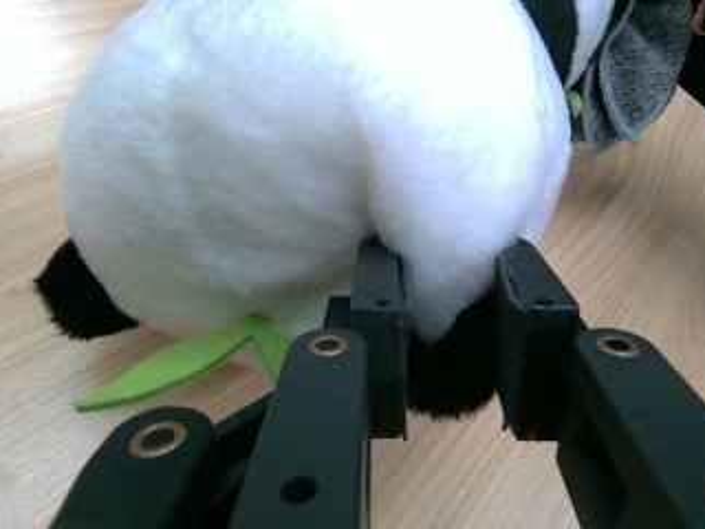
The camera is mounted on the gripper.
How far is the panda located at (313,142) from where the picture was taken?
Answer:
That's 103 mm.
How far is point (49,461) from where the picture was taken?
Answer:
That's 156 mm.
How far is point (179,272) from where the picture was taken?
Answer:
That's 120 mm.
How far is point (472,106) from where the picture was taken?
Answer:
That's 83 mm.
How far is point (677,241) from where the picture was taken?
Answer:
That's 307 mm.
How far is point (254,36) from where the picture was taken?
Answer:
That's 101 mm.
